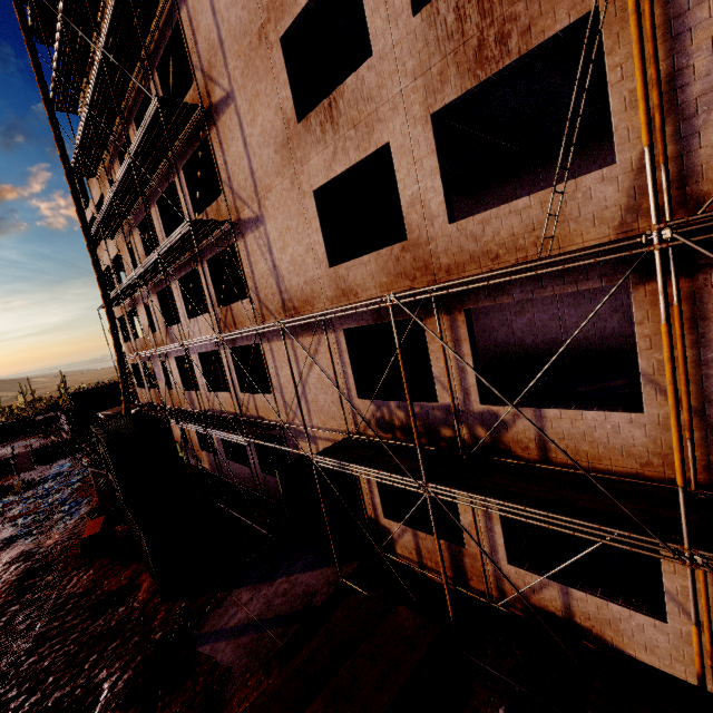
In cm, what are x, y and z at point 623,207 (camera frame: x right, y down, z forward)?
(410, -229, 548)

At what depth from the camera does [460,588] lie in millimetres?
9492

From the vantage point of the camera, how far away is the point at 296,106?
9922 millimetres

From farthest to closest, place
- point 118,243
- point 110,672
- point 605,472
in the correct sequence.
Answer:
point 118,243 → point 110,672 → point 605,472

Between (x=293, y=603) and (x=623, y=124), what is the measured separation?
13242mm

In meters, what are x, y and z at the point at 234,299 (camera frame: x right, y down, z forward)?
(-5.89, -2.77, 17.20)

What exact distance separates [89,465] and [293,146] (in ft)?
94.3

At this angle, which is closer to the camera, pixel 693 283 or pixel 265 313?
pixel 693 283

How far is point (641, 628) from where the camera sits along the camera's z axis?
6.78 m

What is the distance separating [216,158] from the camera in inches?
509

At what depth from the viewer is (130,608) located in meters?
12.0

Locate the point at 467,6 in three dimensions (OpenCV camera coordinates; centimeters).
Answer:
(196, -620, 631)

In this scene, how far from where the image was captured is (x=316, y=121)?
9406 mm

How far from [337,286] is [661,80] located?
7.48 metres

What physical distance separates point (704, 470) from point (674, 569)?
6.56 feet

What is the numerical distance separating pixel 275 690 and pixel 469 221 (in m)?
10.6

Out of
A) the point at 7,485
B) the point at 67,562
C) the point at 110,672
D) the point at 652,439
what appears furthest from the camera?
the point at 7,485

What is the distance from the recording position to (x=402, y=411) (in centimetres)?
975

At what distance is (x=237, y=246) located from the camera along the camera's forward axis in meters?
13.3

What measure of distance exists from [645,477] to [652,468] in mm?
211

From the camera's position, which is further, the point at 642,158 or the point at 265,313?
the point at 265,313

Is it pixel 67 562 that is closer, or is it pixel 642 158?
pixel 642 158

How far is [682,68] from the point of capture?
472 centimetres
